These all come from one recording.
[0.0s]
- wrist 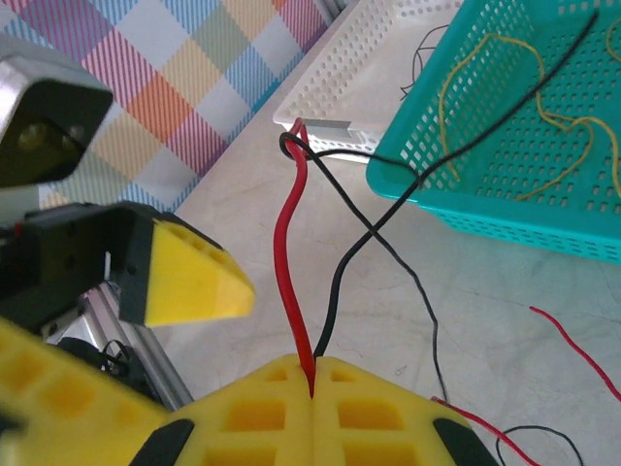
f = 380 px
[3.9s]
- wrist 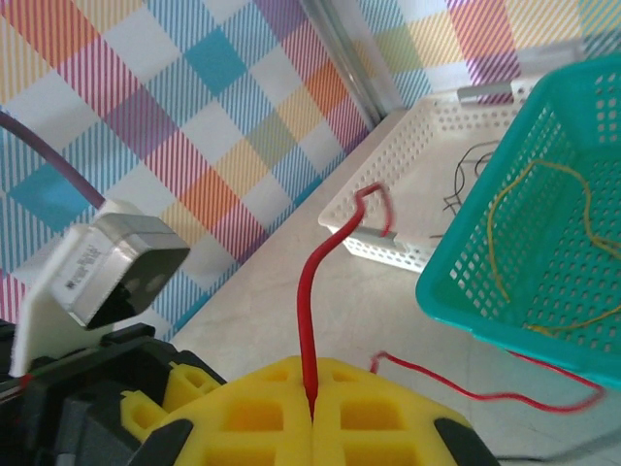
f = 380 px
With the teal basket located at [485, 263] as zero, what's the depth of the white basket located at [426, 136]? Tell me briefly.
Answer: 27.8 cm behind.
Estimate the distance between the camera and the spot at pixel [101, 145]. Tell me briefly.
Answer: Approximately 60.7 cm.
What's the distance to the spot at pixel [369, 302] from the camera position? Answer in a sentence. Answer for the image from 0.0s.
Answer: The camera is 37.2 cm from the spot at pixel [369, 302].
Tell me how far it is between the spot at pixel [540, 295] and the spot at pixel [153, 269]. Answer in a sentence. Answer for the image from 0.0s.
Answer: The distance is about 28.0 cm.
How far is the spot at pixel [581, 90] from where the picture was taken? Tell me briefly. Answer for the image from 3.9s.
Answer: Somewhere near 41.8 cm.
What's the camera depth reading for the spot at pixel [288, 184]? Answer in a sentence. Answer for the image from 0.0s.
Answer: The depth is 54.9 cm.
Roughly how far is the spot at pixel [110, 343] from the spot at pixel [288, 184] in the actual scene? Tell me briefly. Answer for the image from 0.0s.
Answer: About 35.4 cm.
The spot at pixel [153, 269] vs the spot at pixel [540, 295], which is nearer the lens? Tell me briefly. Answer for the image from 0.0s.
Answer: the spot at pixel [153, 269]
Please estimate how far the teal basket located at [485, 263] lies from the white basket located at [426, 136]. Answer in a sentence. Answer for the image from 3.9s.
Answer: They're about 33.8 cm apart.
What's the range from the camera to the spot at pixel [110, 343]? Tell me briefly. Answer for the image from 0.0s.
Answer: Depth: 56.1 cm.
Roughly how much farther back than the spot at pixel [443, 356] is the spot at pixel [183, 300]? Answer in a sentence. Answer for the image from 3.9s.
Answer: Depth difference is 35.8 cm.
